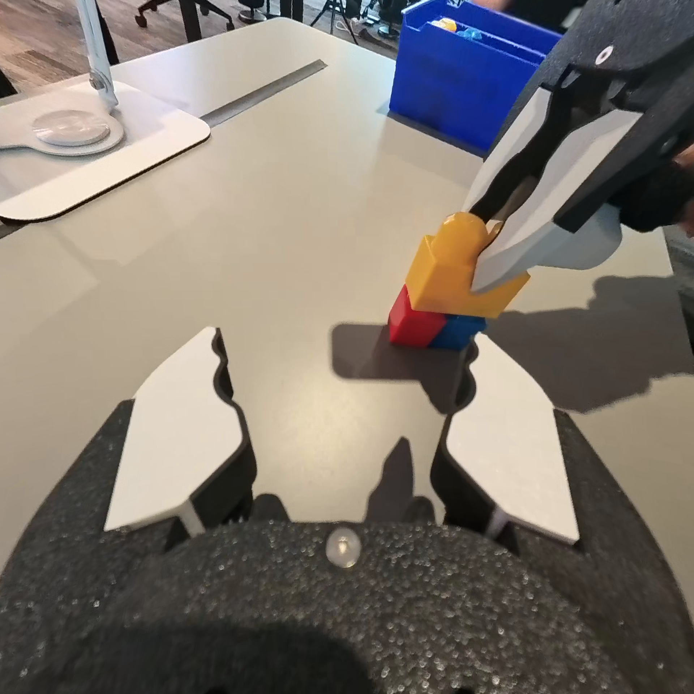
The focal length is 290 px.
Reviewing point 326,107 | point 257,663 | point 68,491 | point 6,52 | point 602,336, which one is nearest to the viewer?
point 257,663

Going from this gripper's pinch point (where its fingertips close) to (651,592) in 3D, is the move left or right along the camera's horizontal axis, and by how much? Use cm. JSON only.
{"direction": "right", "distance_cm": 5.1}

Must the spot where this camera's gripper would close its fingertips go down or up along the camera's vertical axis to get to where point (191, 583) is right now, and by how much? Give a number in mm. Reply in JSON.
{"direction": "down", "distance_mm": 46}

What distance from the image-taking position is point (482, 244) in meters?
0.164

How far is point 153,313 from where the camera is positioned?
0.214 meters

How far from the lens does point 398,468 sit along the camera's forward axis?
7.45 inches

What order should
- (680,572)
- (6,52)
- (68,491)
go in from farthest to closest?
(6,52), (680,572), (68,491)

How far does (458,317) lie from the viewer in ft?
0.684

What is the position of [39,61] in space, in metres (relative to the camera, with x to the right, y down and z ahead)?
(-1.803, -1.673, 1.705)

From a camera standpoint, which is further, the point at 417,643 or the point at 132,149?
the point at 132,149

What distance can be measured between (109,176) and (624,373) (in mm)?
507

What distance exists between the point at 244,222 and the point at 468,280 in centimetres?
21.5

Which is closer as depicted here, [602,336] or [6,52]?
[602,336]

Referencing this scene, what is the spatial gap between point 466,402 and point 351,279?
0.192m

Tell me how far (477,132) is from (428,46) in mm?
125

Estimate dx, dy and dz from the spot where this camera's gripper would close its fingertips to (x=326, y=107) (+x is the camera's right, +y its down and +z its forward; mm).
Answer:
(-28, -338, 280)

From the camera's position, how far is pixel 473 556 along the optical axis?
4.9cm

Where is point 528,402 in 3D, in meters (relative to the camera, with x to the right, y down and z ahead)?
(0.053, 0.016, 0.086)

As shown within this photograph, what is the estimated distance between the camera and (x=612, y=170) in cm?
11.0

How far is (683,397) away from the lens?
260 millimetres

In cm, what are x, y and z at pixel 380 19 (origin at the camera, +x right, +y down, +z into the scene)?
(36.0, -352.3, 313.4)

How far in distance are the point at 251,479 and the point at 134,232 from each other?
10.60 inches

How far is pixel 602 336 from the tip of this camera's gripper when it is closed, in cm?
28.4

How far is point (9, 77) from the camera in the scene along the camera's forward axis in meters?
1.580

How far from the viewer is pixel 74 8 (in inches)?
83.29

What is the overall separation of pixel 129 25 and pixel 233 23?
826 millimetres
